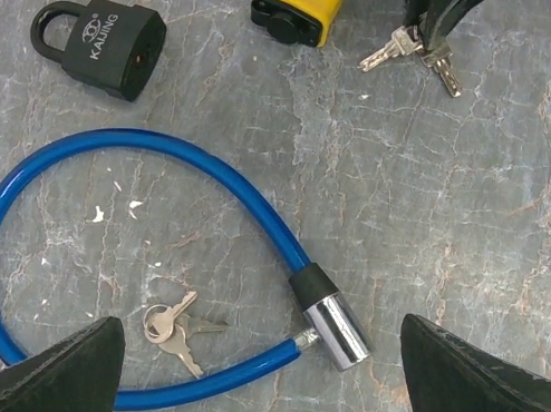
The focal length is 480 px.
Cropping slivers off the image's upper edge, which object is lost sooner, the chrome barrel near (338, 331) or the black padlock near (104, 45)?
(1) the chrome barrel
(2) the black padlock
2

Which side of the black padlock near (104, 45), left or right from the camera's view, can a gripper come in from sideways with no risk of bumping the chrome barrel near (338, 331)?
(1) right
(2) left
2

To separate the chrome barrel near (338, 331) from the gripper, is it good advice to move the chrome barrel near (338, 331) toward the camera image's right?
(1) no
(2) yes
2

Should an alarm that triggers when the black padlock near (104, 45) is left of the gripper in the camera view stay silent?
(1) no
(2) yes
1

